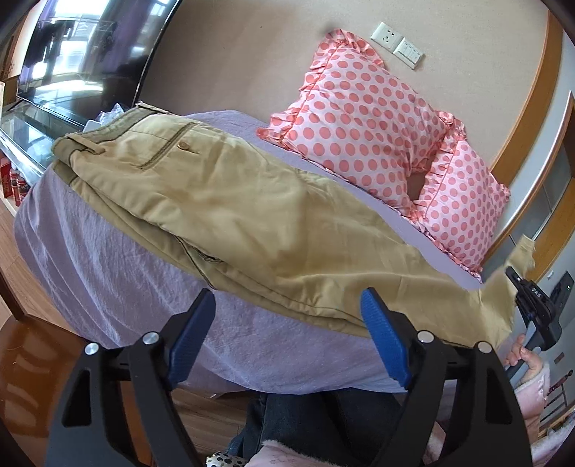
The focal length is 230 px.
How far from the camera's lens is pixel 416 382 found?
4.9 centimetres

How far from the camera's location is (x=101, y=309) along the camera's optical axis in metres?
0.176

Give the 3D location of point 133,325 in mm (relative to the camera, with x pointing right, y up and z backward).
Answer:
(-168, -100, -192)

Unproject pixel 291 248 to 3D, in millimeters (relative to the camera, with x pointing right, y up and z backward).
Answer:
(3, -12, -187)

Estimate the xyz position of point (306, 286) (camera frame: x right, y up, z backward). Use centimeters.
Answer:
(1.4, -3.9, -16.4)

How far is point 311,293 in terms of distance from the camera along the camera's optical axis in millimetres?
163

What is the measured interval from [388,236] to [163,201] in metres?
0.345

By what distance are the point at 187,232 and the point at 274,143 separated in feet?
1.285

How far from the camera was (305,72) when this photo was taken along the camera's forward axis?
22.62 inches

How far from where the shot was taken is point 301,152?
50.2 cm

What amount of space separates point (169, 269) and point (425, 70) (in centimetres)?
85.5

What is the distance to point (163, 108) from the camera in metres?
0.658

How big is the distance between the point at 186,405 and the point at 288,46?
124.1 centimetres

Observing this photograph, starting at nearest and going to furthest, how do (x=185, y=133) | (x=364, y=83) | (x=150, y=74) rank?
(x=185, y=133) → (x=364, y=83) → (x=150, y=74)

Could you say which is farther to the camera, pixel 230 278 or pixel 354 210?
pixel 354 210

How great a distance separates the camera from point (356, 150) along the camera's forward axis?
51.1 cm

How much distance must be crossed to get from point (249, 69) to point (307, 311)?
28.80 inches

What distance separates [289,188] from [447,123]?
2.248ft

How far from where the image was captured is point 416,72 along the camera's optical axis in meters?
0.511

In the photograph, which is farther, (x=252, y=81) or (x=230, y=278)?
(x=252, y=81)

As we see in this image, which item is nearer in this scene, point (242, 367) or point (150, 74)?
point (242, 367)

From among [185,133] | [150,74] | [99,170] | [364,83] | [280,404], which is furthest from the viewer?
[150,74]

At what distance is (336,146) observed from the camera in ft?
1.638
